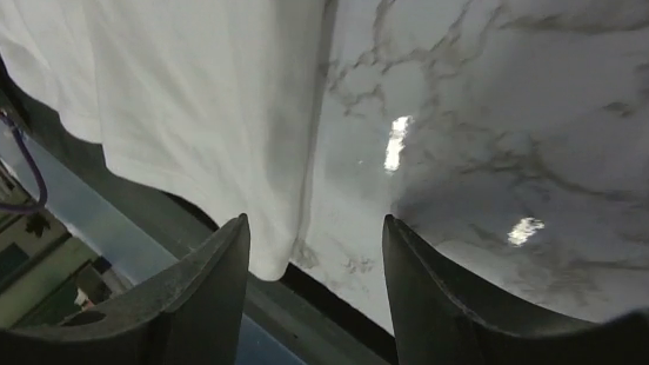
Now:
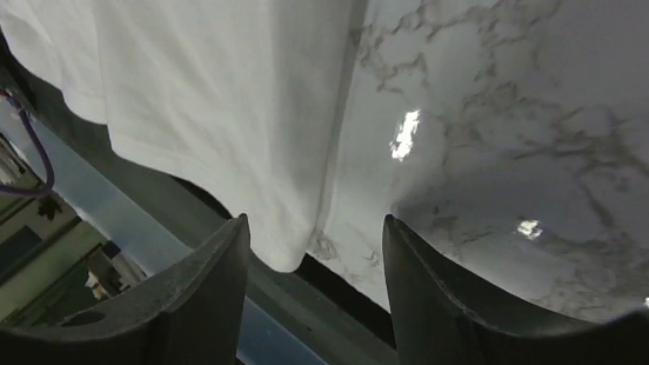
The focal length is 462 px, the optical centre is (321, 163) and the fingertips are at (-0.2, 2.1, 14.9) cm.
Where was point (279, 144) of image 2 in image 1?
[262, 160]
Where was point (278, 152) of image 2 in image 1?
[261, 168]
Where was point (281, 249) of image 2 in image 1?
[266, 258]
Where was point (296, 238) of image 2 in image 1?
[280, 248]
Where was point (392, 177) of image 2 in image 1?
[361, 191]
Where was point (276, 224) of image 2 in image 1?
[261, 235]
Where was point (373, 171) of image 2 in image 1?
[344, 186]
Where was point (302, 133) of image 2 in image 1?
[280, 153]
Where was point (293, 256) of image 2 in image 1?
[277, 264]
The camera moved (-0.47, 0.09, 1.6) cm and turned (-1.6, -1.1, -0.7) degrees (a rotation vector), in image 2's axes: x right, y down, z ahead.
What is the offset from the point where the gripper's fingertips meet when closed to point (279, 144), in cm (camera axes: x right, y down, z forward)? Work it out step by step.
In image 1: (262, 160)
Lens distortion: small
Without the rotation = (262, 160) rotated by (1.6, 1.1, 0.7) degrees = (271, 146)
Disparity in x = 271 − 279 = -8 px, too small to triangulate
Depth ≈ 13.8 cm
Right of the camera = (x − centre x) × depth ÷ focal length = (279 − 321) × 13.8 ÷ 462 = -1.3 cm
Down from the camera = (y − centre y) × depth ÷ focal length = (144 − 163) × 13.8 ÷ 462 = -0.6 cm
From the fingertips = (right, down, depth) − fingertips = (-1.3, -0.6, 13.8) − (-0.2, 2.1, 14.9) = (-1.1, -2.7, -1.1) cm
Between the fingers? no
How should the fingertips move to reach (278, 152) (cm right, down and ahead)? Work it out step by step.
In image 1: (261, 168)
Lens distortion: small
Without the rotation = (261, 168) rotated by (1.6, 1.1, 0.7) degrees = (270, 154)
Disparity in x = 270 − 278 = -8 px, too small to triangulate
Depth ≈ 14.3 cm
Right of the camera = (x − centre x) × depth ÷ focal length = (278 − 321) × 14.3 ÷ 462 = -1.3 cm
Down from the camera = (y − centre y) × depth ÷ focal length = (152 − 163) × 14.3 ÷ 462 = -0.3 cm
From the fingertips = (right, down, depth) − fingertips = (-1.3, -0.3, 14.3) − (-0.2, 2.1, 14.9) = (-1.1, -2.4, -0.6) cm
Between the fingers? no
